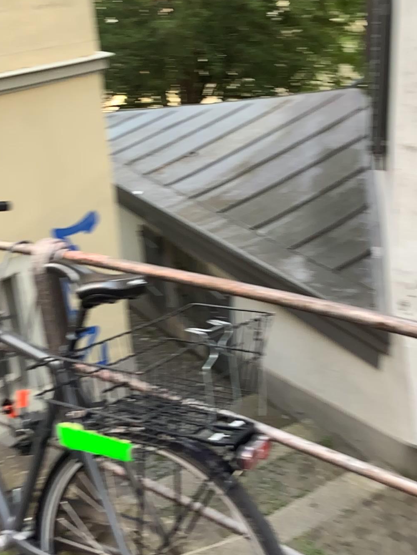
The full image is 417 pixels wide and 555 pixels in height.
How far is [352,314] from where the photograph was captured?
1238mm

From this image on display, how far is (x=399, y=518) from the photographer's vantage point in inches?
171

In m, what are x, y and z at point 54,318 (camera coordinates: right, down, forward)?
(-0.39, 0.10, 1.67)

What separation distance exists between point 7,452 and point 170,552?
1030 millimetres

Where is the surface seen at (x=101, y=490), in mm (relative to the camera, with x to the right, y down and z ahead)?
(-280, 557, 1752)

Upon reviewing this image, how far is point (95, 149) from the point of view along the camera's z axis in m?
4.77

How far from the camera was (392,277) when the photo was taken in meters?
4.22

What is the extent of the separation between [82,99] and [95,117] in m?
0.17

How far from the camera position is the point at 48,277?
65.0 inches

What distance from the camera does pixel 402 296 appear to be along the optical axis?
13.9 feet

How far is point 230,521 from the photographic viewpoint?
6.63 ft

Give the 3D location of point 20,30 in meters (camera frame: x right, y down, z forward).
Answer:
(-1.17, -1.54, 4.05)

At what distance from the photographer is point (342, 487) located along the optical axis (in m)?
4.65

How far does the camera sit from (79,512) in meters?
1.77
